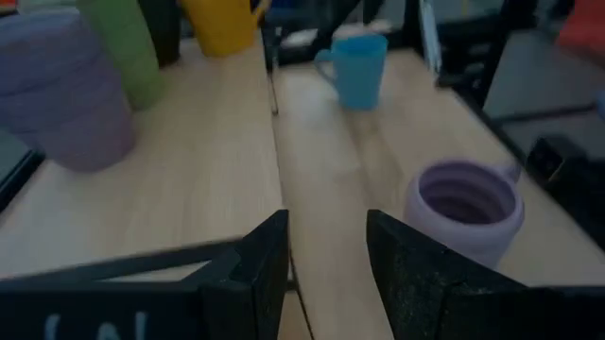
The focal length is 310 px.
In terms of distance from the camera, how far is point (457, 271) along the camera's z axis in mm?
64

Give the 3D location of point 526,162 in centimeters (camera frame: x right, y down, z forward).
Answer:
(27.8, -1.3, 38.0)

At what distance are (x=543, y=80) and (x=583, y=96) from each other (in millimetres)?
249

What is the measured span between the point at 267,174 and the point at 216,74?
18.5cm

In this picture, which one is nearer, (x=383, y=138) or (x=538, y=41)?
(x=383, y=138)

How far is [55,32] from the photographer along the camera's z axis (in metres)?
0.176

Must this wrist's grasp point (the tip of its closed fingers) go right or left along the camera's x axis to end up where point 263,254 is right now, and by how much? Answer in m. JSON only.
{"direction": "left", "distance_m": 0.020}

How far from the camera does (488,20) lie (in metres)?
0.687

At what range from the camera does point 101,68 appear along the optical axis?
21.1cm

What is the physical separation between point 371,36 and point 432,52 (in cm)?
18.7

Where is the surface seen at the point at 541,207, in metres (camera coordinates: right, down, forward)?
(0.268, 0.039, 0.344)

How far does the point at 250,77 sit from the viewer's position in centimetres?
32.6

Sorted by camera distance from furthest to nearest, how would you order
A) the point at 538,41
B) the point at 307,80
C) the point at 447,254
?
the point at 538,41, the point at 307,80, the point at 447,254

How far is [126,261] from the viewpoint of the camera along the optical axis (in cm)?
14.2

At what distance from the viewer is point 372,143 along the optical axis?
1.498 ft

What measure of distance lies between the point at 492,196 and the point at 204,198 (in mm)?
236

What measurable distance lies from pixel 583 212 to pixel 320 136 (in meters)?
0.331

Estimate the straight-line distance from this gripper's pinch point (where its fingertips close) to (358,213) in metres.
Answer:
0.261

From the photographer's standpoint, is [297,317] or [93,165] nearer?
[93,165]

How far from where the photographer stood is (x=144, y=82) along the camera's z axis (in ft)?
0.952

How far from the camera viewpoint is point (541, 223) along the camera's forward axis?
1.078ft

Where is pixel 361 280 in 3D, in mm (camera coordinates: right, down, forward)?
(56, 106, 303)

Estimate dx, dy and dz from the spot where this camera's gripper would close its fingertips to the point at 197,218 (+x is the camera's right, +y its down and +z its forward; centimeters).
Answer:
(-7.6, 0.9, 7.8)

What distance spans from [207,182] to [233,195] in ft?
0.082

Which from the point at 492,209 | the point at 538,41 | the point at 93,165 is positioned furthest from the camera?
the point at 538,41

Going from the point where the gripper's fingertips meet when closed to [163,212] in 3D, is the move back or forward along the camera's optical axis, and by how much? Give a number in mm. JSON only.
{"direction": "forward", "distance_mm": 85}

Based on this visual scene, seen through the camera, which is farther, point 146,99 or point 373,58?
point 373,58
